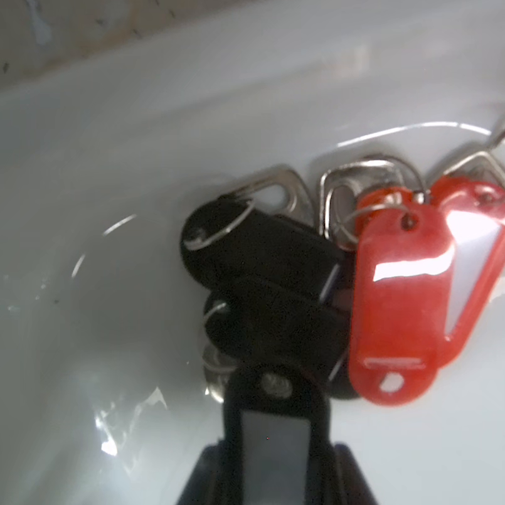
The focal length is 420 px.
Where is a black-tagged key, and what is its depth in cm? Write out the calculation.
Pixel: (236, 241)
Edges: (183, 228), (336, 282)
Span in the image = √((336 − 183)² + (282 − 228)²) = 162 px
Physical span ≈ 3.8 cm
Depth = focal length × physical span ÷ span in the image = 420 × 3.8 ÷ 162 = 9.9 cm
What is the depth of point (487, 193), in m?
0.09
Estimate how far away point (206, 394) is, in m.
0.11
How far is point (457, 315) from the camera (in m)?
0.10
